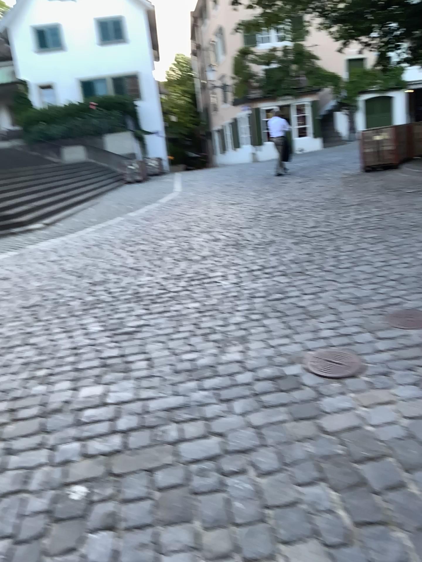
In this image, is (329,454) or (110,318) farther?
(110,318)

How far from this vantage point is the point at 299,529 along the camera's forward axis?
1.54 m

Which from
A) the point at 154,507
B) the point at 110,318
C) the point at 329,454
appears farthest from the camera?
the point at 110,318

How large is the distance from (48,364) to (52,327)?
727mm

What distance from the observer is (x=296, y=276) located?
4141mm

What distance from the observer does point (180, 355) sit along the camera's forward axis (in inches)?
115

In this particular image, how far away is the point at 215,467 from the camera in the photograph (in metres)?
1.88

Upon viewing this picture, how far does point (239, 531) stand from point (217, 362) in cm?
125

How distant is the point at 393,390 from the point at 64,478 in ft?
5.08

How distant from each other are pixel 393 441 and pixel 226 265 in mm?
3020

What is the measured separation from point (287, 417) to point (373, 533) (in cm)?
69

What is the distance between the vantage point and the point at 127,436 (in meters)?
2.14

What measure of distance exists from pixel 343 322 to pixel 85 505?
1.96 m

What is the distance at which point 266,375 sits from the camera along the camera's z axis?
2545 mm

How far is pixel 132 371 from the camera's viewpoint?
110 inches

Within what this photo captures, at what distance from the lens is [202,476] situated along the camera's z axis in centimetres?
184

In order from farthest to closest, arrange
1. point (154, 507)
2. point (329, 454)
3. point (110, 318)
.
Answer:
1. point (110, 318)
2. point (329, 454)
3. point (154, 507)

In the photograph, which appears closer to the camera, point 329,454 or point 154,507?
point 154,507

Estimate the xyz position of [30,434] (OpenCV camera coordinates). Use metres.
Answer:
(-0.86, 0.77, 2.25)

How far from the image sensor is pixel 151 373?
2.73 meters

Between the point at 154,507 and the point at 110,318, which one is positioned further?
the point at 110,318

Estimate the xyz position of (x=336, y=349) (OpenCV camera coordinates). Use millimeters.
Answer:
(737, 434, 2732)

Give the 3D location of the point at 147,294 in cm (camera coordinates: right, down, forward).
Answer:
(-57, 17, 422)
